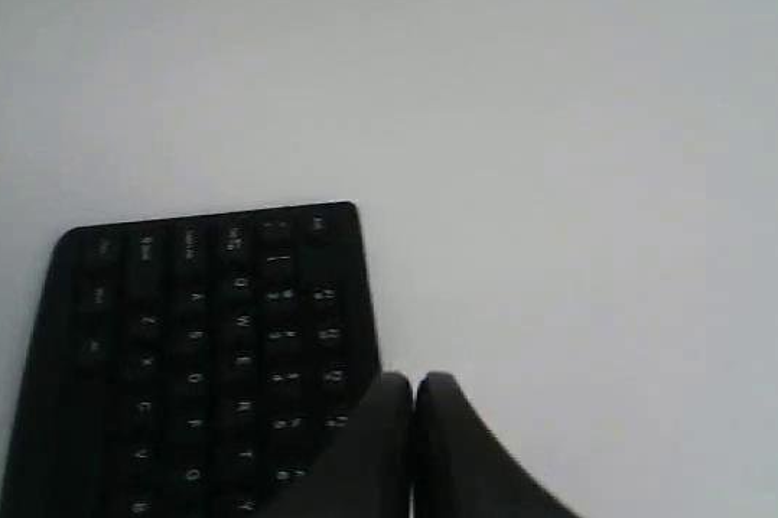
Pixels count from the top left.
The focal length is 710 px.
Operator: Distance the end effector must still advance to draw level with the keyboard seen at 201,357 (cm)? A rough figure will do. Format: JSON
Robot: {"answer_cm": 16}
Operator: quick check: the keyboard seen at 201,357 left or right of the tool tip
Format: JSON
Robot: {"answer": "left"}
